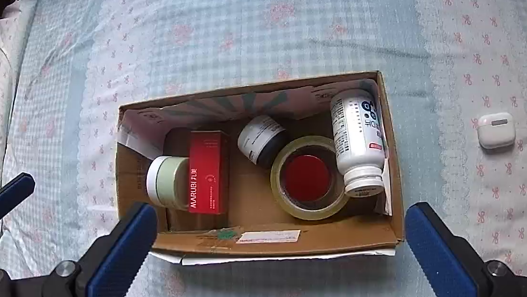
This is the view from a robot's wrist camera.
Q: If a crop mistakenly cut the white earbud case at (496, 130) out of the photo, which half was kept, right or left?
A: left
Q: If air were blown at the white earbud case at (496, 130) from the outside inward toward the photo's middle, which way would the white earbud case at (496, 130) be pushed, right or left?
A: left
